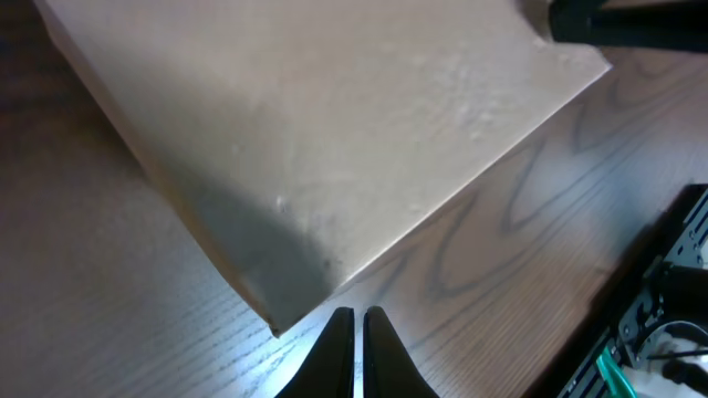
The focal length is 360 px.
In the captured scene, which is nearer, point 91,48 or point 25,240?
point 91,48

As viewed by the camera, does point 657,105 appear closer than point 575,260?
No

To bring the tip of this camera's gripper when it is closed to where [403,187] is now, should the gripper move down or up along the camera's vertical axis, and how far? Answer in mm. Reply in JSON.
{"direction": "up", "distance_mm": 38}

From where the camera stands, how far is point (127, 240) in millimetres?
195

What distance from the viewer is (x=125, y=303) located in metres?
0.194

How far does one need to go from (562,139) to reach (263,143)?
363 mm

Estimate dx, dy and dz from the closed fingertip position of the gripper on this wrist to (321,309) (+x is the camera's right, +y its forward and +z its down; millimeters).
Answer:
(-24, 153, 42)

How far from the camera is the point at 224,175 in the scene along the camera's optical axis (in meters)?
0.113

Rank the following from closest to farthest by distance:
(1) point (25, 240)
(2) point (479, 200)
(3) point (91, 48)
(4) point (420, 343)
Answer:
(3) point (91, 48) < (1) point (25, 240) < (4) point (420, 343) < (2) point (479, 200)

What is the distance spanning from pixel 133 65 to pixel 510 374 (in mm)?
370

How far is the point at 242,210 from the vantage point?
0.114m

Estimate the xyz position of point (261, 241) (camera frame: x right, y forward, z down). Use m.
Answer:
(-0.030, 0.115, 0.013)

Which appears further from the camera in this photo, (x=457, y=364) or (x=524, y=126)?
(x=457, y=364)

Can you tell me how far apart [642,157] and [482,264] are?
1.018 feet

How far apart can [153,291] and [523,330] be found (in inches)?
12.55

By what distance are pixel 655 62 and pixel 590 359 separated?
1.323 ft

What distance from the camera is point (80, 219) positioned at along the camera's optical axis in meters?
0.186

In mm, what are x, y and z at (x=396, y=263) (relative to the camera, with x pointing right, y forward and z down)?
(31, 277, 49)

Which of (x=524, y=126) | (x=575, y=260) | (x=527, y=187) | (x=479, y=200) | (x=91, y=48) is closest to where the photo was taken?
(x=91, y=48)

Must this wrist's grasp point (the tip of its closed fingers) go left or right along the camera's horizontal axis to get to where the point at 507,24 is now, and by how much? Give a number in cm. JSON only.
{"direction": "right", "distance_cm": 6.6}

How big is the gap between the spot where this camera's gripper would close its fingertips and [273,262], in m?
0.035

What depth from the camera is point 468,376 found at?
309mm

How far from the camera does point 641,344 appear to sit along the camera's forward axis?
0.383 m

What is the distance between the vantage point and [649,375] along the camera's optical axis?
0.391 meters

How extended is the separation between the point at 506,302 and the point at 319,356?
310 mm

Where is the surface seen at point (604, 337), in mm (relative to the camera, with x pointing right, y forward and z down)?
(261, 374, 145)

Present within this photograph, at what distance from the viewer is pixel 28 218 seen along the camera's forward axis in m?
0.176
